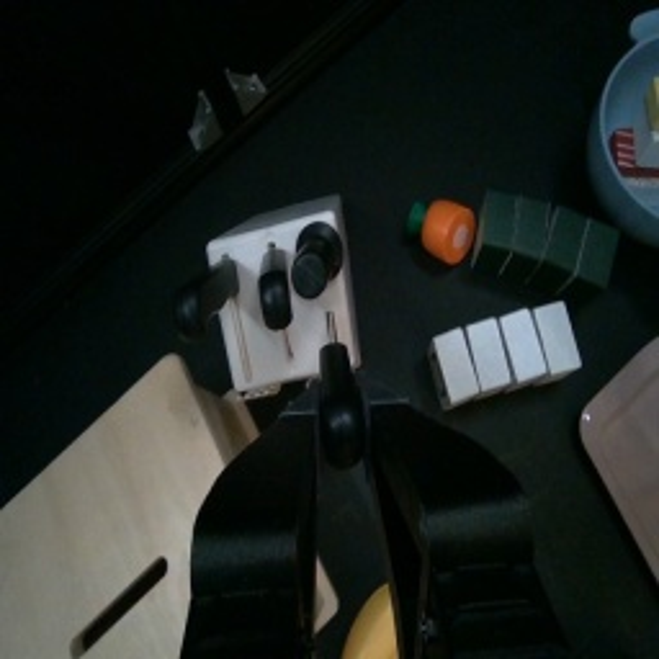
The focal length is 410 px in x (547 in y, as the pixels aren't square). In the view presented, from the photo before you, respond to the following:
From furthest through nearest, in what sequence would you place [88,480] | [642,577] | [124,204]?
[124,204] > [642,577] > [88,480]

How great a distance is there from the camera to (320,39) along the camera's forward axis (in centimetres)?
40.2

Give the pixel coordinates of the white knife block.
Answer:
(279,305)

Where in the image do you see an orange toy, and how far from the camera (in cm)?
[444, 227], 33.7 cm

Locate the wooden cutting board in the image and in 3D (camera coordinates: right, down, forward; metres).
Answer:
(104,529), at (-0.123, 0.080, 0.216)

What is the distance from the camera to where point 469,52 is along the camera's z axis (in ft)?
1.30

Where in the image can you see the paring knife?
(335, 408)

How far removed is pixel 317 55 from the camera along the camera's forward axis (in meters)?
0.41

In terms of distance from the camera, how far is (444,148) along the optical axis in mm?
382

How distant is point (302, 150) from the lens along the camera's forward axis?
15.91 inches

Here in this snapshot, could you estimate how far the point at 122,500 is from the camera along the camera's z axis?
218 mm

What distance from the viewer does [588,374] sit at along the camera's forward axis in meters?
0.33

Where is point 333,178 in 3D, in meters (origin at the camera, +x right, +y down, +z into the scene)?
(0.002, -0.112, 0.393)

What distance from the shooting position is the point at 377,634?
0.902 feet

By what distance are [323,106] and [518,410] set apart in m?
0.29

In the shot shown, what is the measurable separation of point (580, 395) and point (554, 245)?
0.311 ft

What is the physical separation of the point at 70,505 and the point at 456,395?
0.842ft

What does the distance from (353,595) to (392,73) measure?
1.198 feet

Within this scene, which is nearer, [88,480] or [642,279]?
[88,480]

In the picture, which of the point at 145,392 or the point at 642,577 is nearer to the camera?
the point at 145,392

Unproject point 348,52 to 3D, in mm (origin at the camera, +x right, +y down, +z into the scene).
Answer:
(19, -218, 416)
